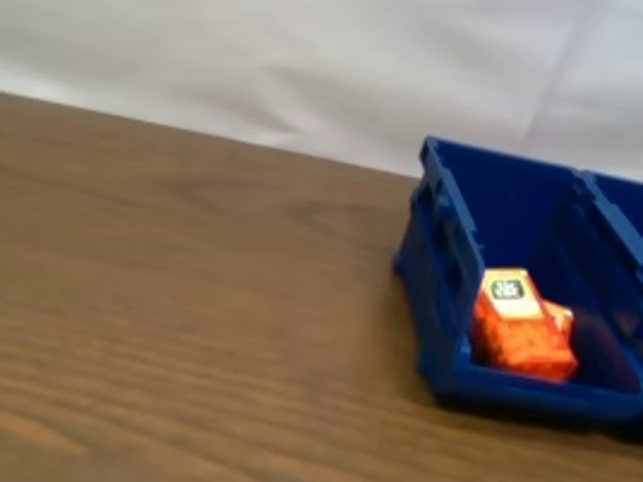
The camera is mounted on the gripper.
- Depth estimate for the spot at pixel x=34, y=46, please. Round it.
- 58 centimetres
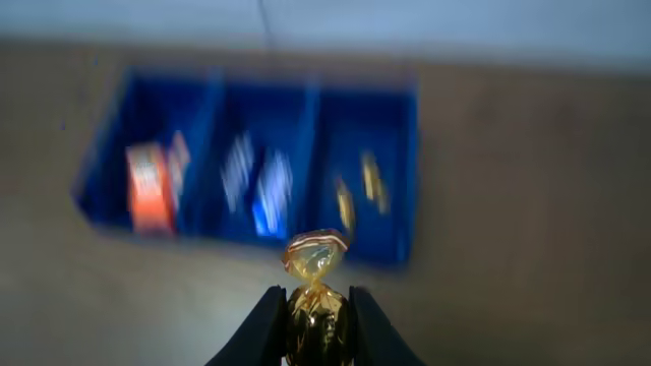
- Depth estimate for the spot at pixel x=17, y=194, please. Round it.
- 38 centimetres
